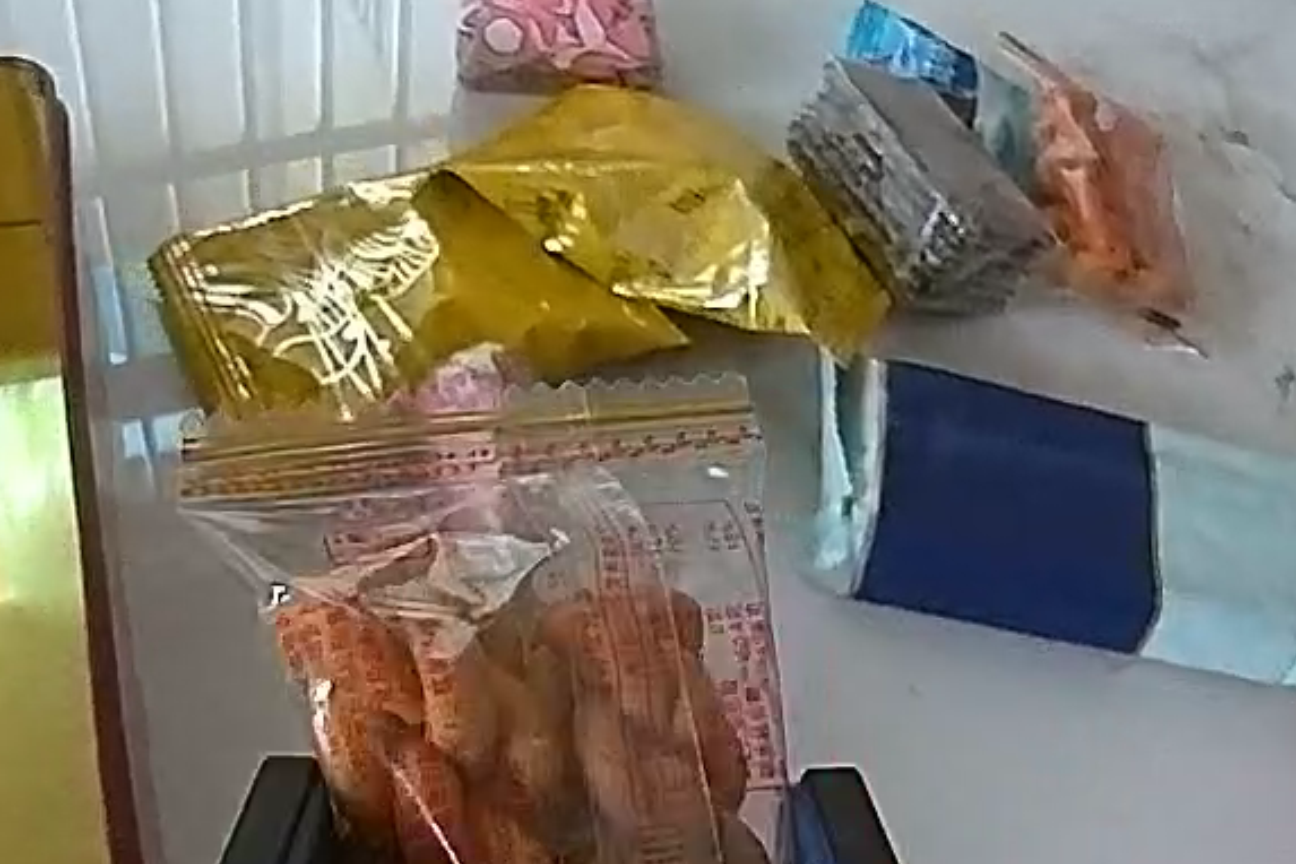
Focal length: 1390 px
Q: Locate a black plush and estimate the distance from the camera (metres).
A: Not in frame.
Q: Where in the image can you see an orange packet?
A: x=1102, y=182
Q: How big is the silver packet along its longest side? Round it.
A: 0.07 meters.
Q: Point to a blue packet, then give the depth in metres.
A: x=1077, y=523, 0.26 meters
